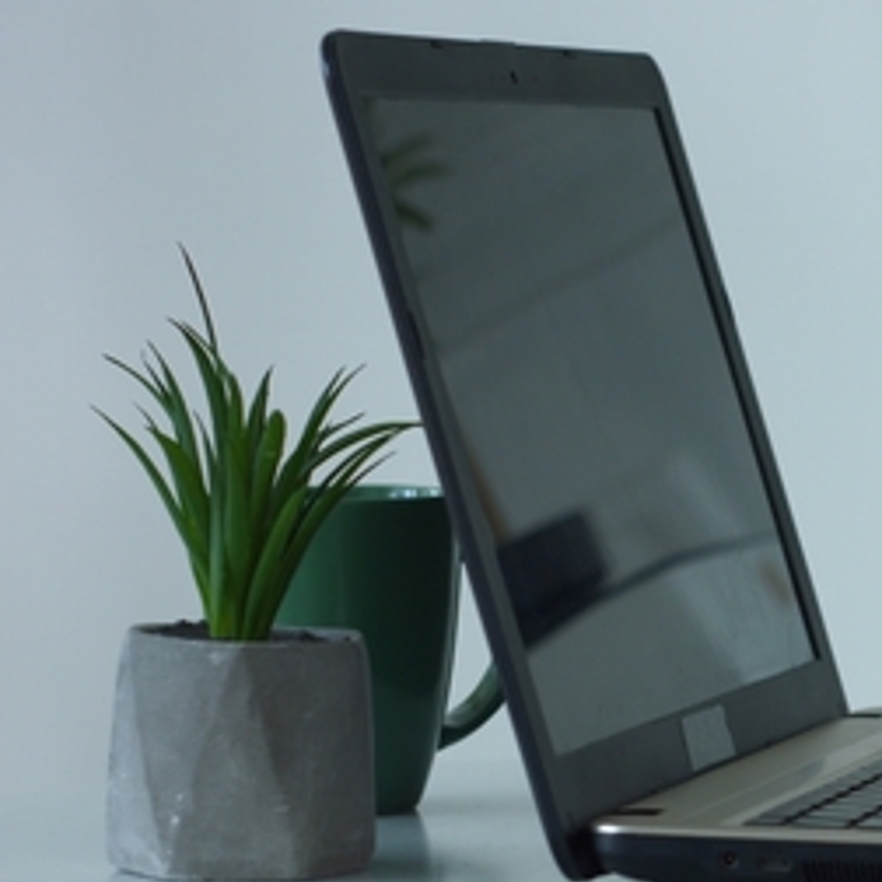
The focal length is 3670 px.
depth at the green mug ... 1.40m.
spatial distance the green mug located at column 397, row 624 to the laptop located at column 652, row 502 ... 0.12m.
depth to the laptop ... 1.36m.
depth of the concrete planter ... 1.22m.
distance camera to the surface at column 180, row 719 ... 1.22m.
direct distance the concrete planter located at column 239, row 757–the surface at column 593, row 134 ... 0.31m.
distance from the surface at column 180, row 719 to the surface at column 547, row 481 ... 0.15m.
